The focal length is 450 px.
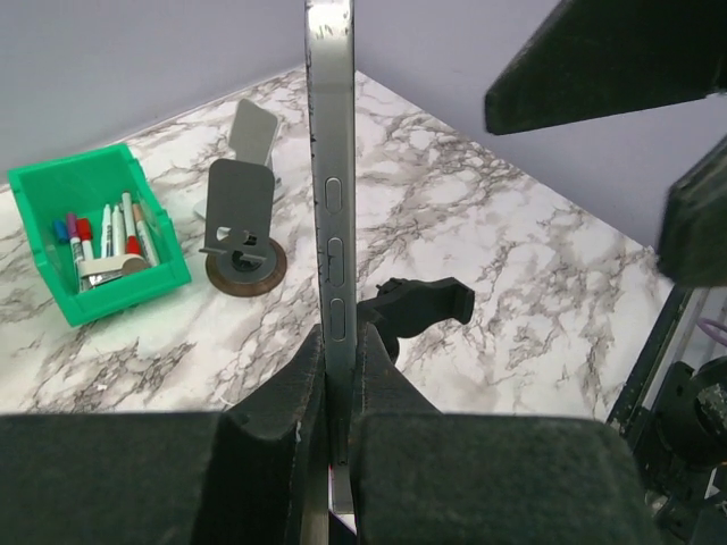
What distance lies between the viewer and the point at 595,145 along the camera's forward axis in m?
0.653

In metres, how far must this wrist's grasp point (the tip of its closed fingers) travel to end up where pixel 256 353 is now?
0.341

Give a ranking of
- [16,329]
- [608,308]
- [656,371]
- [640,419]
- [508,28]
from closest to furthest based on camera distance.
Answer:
[16,329] < [640,419] < [656,371] < [608,308] < [508,28]

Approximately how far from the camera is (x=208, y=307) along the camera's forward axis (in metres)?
0.491

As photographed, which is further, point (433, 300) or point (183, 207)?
point (183, 207)

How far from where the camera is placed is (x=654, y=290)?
0.610 meters

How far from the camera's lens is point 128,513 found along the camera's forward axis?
29 mm

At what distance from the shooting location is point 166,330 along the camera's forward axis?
0.466m

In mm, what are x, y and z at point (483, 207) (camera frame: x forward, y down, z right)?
(657, -105, 171)

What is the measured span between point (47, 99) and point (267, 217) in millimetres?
332

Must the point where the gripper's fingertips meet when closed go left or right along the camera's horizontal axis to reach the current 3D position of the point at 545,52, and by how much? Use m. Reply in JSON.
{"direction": "right", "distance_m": 0.059}

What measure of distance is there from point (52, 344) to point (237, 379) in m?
0.187

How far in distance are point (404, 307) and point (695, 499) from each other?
40.4cm

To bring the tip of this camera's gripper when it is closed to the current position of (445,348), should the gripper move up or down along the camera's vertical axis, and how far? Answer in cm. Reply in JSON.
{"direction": "down", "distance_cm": 6.1}

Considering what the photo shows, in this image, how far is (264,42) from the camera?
0.731 meters

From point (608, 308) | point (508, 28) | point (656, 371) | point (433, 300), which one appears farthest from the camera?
point (508, 28)

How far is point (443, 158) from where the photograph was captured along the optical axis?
71.2cm

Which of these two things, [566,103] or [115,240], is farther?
[115,240]

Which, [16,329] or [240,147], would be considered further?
[240,147]

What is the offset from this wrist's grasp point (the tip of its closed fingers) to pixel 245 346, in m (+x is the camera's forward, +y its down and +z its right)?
(0.321, 0.054, -0.121)

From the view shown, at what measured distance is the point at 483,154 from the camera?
0.735 meters

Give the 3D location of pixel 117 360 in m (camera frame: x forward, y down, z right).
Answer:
(0.440, 0.082, -0.249)

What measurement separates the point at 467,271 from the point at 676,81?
44.5 centimetres

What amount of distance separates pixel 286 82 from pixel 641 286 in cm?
65.0

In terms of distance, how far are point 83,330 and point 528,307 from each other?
50.6 centimetres

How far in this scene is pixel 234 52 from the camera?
700mm

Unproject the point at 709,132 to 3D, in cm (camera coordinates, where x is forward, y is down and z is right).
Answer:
(55.6, -18.4, 43.2)
